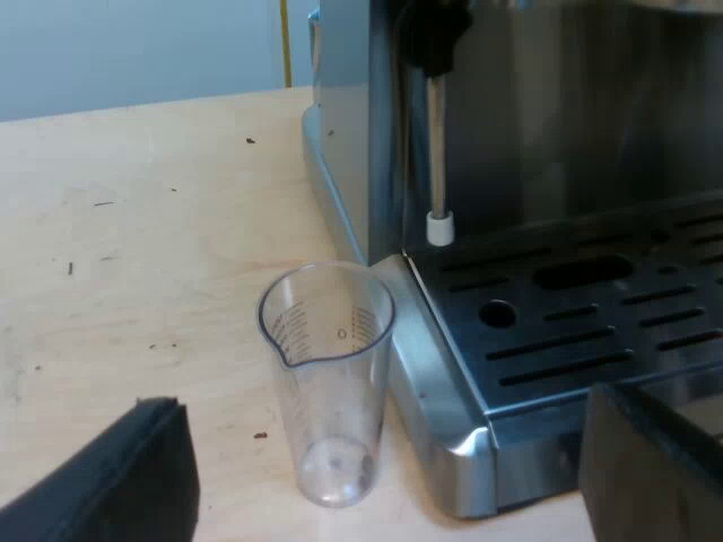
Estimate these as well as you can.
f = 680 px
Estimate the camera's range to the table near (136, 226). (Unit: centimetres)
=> 47.1 cm.
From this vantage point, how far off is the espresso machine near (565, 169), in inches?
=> 14.3 in, roughly.
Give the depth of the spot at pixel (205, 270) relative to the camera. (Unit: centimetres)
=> 43.9 cm.
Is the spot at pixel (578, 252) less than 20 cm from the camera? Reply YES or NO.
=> NO
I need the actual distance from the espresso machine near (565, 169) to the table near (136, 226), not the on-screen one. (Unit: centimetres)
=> Approximately 28.5 cm.
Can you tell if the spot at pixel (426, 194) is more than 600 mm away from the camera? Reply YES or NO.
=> NO
